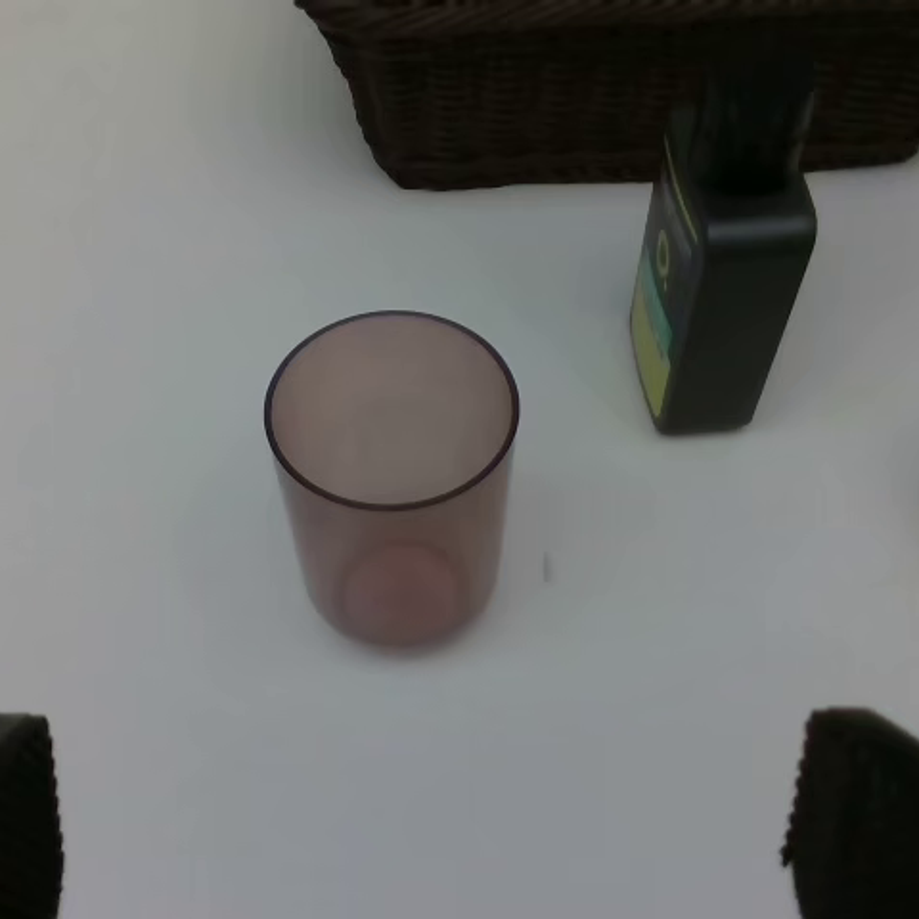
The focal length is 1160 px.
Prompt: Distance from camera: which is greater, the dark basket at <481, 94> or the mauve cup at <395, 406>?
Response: the dark basket

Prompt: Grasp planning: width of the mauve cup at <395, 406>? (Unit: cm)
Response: 6.8 centimeters

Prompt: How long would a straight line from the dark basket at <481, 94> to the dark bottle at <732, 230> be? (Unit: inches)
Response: 6.2 inches

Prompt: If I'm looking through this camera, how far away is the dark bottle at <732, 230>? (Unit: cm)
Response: 35.7 centimeters

